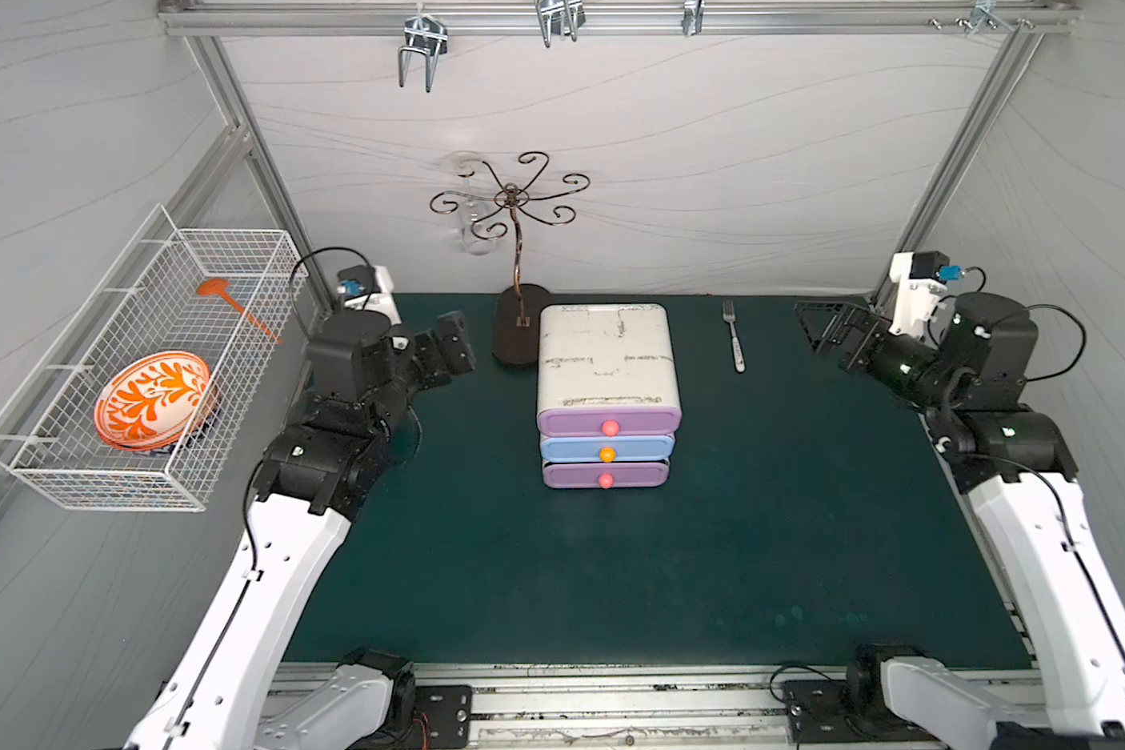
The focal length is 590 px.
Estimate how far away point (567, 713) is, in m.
0.763
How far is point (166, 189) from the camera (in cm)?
80.3
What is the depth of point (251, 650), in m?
0.398
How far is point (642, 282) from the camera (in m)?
1.235
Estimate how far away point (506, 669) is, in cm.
81.4
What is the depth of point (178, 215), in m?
0.779
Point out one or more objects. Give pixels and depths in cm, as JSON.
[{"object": "blue middle drawer", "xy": [553, 449], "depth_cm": 86.5}, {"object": "metal hook", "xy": [983, 11], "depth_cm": 78.4}, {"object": "white drawer cabinet", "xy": [608, 354], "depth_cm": 84.8}, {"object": "orange patterned plate", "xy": [154, 401], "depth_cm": 64.9}, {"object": "orange spatula", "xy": [216, 286], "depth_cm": 80.3}, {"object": "single metal hook", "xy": [694, 14], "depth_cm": 79.9}]
